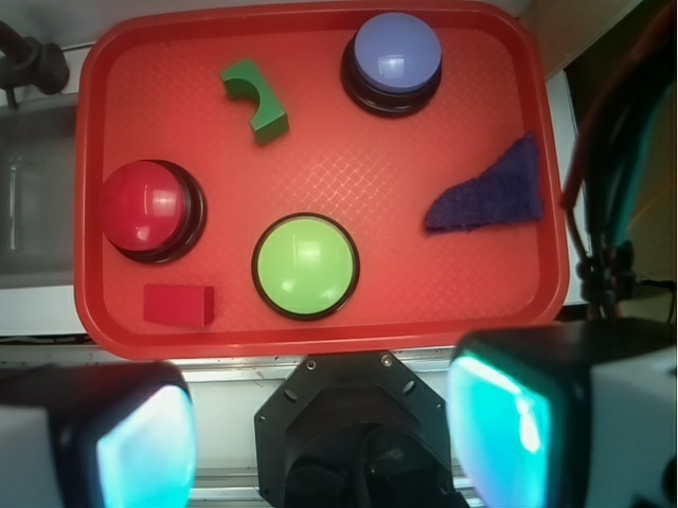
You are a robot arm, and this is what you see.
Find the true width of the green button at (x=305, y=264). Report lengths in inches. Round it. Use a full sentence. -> The span of the green button at (x=305, y=264) from edge to edge is 3 inches.
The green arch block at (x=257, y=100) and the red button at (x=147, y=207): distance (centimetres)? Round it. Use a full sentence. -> Measured in 3D, the distance from the green arch block at (x=257, y=100) to the red button at (x=147, y=207) is 13 centimetres.
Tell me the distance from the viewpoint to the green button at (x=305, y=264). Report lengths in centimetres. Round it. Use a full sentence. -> From where the picture was taken, the green button at (x=305, y=264) is about 26 centimetres away.
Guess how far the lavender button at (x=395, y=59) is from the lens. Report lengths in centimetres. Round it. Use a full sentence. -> The camera is separated from the lavender button at (x=395, y=59) by 27 centimetres.
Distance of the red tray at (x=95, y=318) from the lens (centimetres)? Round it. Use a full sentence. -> The red tray at (x=95, y=318) sits 29 centimetres from the camera.
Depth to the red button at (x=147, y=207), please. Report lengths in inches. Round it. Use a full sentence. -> Looking through the camera, the red button at (x=147, y=207) is about 10 inches away.
